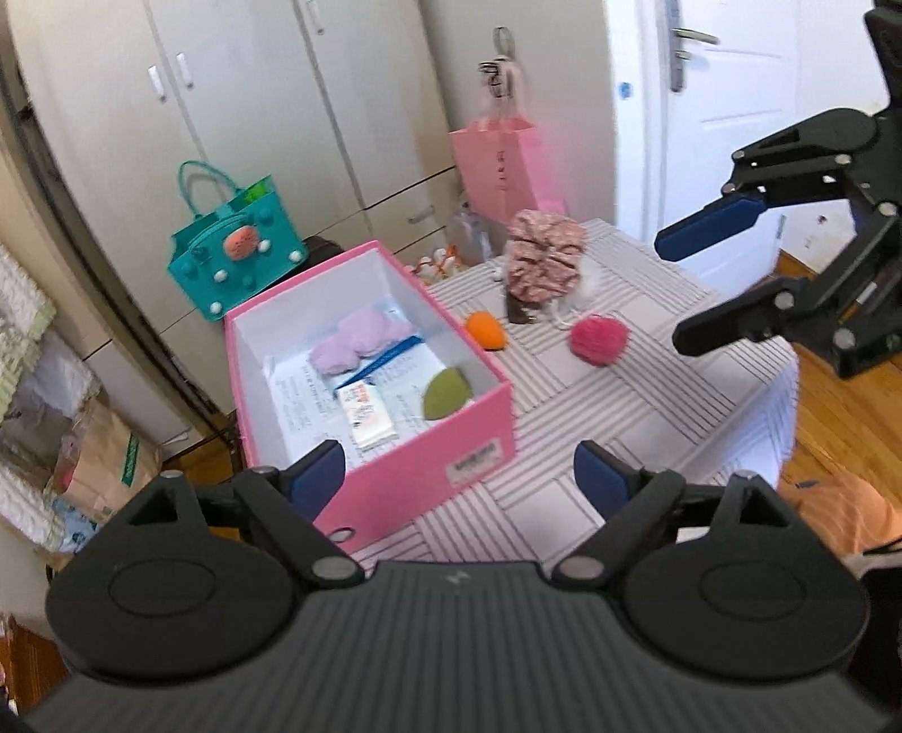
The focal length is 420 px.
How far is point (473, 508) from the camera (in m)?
0.35
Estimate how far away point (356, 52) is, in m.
0.90
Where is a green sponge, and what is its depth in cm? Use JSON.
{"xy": [443, 393], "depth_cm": 41.1}
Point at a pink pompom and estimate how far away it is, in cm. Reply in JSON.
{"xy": [599, 339], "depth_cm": 42.1}
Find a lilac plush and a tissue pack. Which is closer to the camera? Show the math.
Lilac plush: pixel (361, 344), depth ≈ 45.9 cm
Tissue pack: pixel (370, 415), depth ≈ 41.4 cm
Compare the depths: 41.4 < 45.9
Closer to the camera: tissue pack
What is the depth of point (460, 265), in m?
1.38
